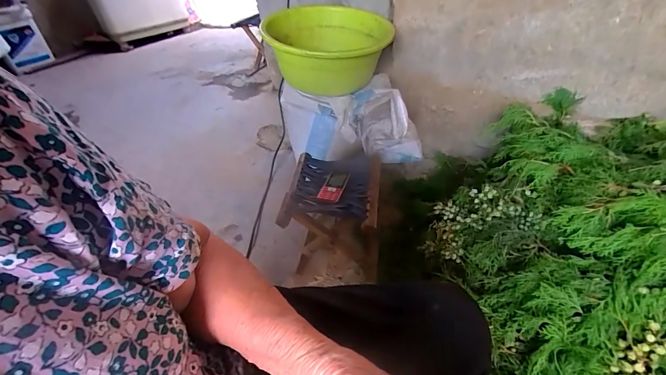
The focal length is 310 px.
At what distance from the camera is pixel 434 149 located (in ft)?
3.958

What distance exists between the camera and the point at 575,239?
2.042 feet

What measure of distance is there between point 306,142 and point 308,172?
1.131ft

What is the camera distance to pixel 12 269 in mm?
152

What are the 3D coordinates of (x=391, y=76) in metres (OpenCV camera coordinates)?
(0.224, -0.424, 1.192)

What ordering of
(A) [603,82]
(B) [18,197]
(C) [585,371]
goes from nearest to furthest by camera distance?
(B) [18,197] → (C) [585,371] → (A) [603,82]

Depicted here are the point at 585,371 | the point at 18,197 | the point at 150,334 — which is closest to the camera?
the point at 18,197

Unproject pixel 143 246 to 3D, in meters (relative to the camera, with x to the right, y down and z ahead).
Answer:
(-0.128, 0.040, 0.211)

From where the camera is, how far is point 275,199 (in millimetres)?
1105

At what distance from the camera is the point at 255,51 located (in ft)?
7.588

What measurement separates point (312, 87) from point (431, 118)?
471mm

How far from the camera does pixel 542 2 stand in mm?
871

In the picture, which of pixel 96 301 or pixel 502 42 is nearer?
pixel 96 301

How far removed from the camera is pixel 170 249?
23.4cm

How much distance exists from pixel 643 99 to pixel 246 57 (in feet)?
7.172

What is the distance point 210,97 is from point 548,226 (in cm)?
176.4

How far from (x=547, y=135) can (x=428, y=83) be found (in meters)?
0.456

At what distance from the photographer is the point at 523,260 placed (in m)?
0.671

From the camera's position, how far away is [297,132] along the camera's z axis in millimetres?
1180

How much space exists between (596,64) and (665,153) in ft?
0.908

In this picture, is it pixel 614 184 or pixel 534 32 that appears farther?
pixel 534 32

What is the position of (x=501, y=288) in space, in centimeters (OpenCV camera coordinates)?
(34.2, 20.6, 63.6)

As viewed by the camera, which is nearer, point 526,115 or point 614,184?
point 614,184
